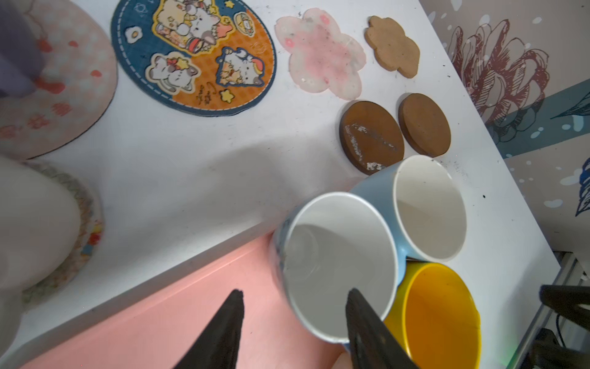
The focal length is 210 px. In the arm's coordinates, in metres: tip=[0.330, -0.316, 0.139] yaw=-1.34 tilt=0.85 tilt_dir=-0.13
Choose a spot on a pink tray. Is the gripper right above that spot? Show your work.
Pink tray: at (146, 336)
Spot straight below the gripper: (248, 273)
Gap right in the picture: about -0.078 m
Gap up in the picture: about -0.041 m
Picture right, in the arm's axes = (cos(yaw), sin(yaw)) = (cos(-1.34), sin(-1.34)) = (0.229, -0.973)
Picture up, in the arm's axes = (-sin(yaw), cos(yaw)) = (0.973, 0.229)
Move = gap right * picture right + gap up * picture up = -0.078 * (0.229, -0.973) + (-0.041) * (0.973, 0.229) = (-0.058, 0.067) m
Goal = tip + move = (0.330, -0.316) + (-0.058, 0.067) = (0.272, -0.249) m
Distance to move = sqrt((-0.058)^2 + 0.067^2) = 0.089 m
Lined up (within 0.02 m)? 0.089 >= 0.02, so no
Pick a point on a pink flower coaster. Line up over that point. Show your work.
Pink flower coaster: at (326, 60)
Spot straight below the gripper: (248, 273)
Gap right in the picture: about 0.101 m
Gap up in the picture: about 0.277 m
Picture right, in the arm's axes = (cos(yaw), sin(yaw)) = (cos(-1.34), sin(-1.34)) = (0.229, -0.973)
Picture up, in the arm's axes = (-sin(yaw), cos(yaw)) = (0.973, 0.229)
Move = gap right * picture right + gap up * picture up = 0.101 * (0.229, -0.973) + 0.277 * (0.973, 0.229) = (0.293, -0.035) m
Goal = tip + move = (0.330, -0.316) + (0.293, -0.035) = (0.623, -0.351) m
Distance to move = sqrt(0.293^2 + (-0.035)^2) = 0.295 m
Lined up to begin with (within 0.02 m)? 0.295 >= 0.02, so no
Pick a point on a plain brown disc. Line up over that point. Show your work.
Plain brown disc: at (371, 139)
Spot straight below the gripper: (248, 273)
Gap right in the picture: about 0.164 m
Gap up in the picture: about 0.162 m
Picture right, in the arm's axes = (cos(yaw), sin(yaw)) = (cos(-1.34), sin(-1.34)) = (0.229, -0.973)
Picture up, in the arm's axes = (-sin(yaw), cos(yaw)) = (0.973, 0.229)
Move = gap right * picture right + gap up * picture up = 0.164 * (0.229, -0.973) + 0.162 * (0.973, 0.229) = (0.195, -0.122) m
Goal = tip + move = (0.330, -0.316) + (0.195, -0.122) = (0.525, -0.438) m
Distance to move = sqrt(0.195^2 + (-0.122)^2) = 0.230 m
Lined up to begin with (within 0.02 m)? 0.230 >= 0.02, so no
